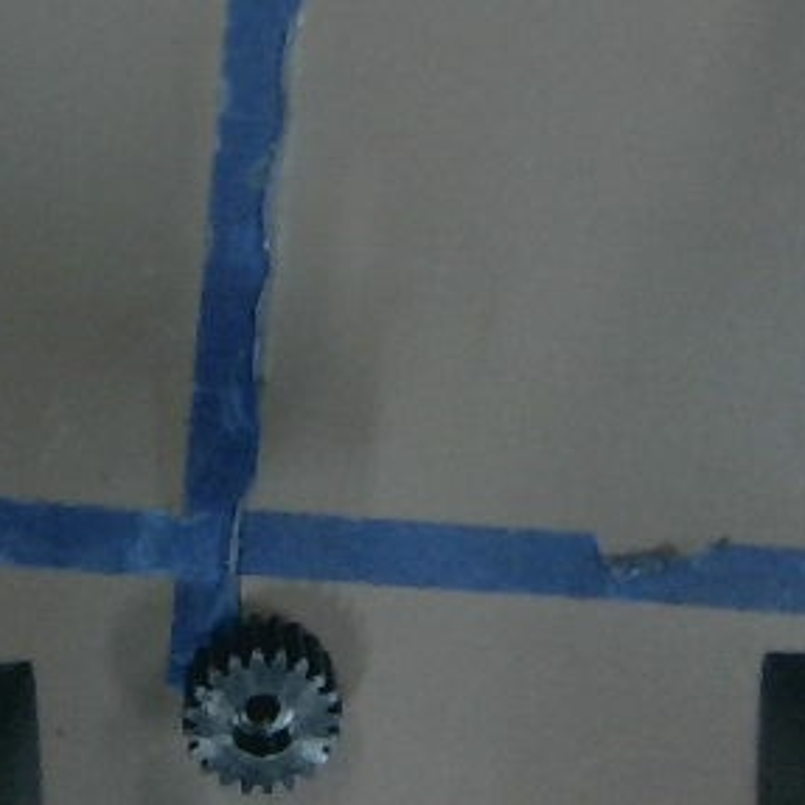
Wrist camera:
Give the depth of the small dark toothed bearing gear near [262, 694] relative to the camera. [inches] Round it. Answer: 7
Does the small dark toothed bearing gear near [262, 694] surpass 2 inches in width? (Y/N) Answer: N
